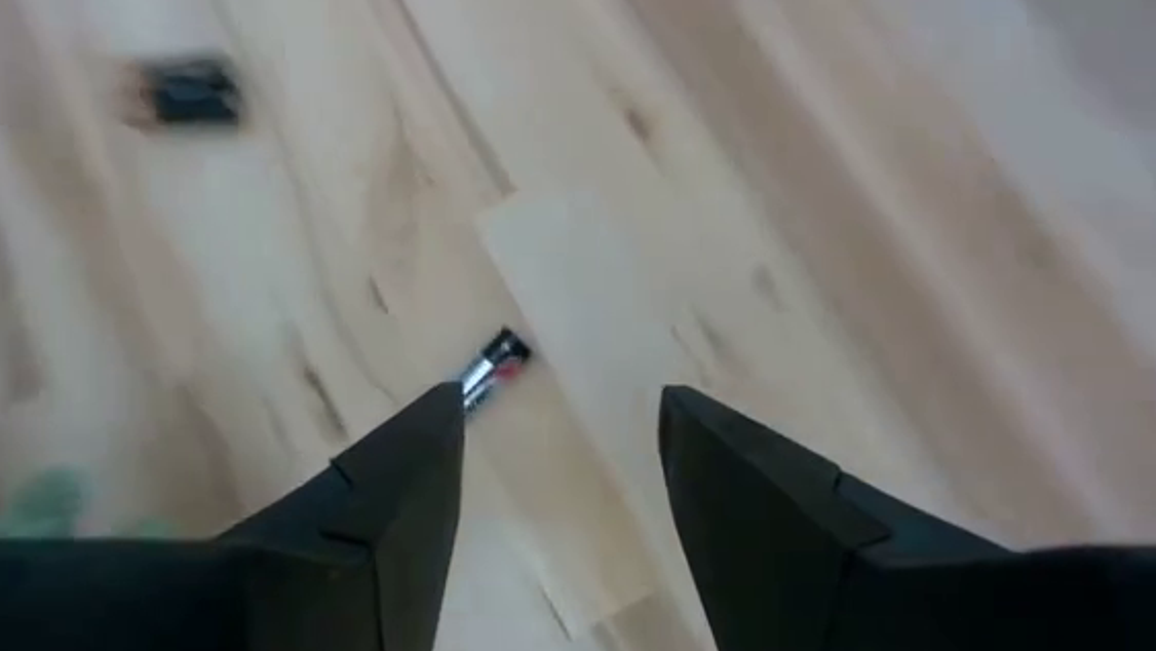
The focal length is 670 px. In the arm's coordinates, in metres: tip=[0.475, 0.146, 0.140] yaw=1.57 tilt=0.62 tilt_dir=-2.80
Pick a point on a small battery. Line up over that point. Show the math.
Small battery: pixel (491, 364)
Where the gripper would land: (624, 441)
Error right in the image ≈ -0.046 m
Error up in the image ≈ 0.026 m
Image right, in the arm's axes = (cos(yaw), sin(yaw)) = (cos(1.57), sin(1.57)) = (0.001, 1.000)
Image up, in the arm's axes = (-sin(yaw), cos(yaw)) = (-1.000, 0.001)
Move = error right · image right + error up · image up = -0.046 · (0.001, 1.000) + 0.026 · (-1.000, 0.001) = (-0.026, -0.046) m
New position = tip + move = (0.475, 0.146) + (-0.026, -0.046) = (0.449, 0.100) m
Length of the move = √((-0.026)² + (-0.046)²) = 0.053 m
Already lined up (within 0.02 m)? 0.053 ≥ 0.02, so no
